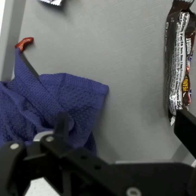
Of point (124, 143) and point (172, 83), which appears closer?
point (172, 83)

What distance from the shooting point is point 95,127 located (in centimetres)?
30.1

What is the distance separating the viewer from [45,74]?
11.04 inches

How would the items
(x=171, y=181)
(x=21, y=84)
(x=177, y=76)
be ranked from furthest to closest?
(x=21, y=84) > (x=177, y=76) > (x=171, y=181)

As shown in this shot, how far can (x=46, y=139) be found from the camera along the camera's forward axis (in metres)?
0.110

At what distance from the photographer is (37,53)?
0.908 ft

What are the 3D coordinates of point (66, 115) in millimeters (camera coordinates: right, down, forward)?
(-24, 13, 151)

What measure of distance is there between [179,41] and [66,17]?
0.138 meters

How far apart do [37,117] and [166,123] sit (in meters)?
0.172

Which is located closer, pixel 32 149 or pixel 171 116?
pixel 32 149

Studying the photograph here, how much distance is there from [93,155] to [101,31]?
0.638ft

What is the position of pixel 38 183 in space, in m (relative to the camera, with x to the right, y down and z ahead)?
(-0.113, 0.162, 0.371)

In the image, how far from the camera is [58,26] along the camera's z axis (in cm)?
25.8

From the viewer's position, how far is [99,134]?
30.4 cm

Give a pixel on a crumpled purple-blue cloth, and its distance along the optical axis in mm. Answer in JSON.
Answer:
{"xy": [77, 89], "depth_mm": 267}

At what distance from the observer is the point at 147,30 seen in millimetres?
241

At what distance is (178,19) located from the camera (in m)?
0.208
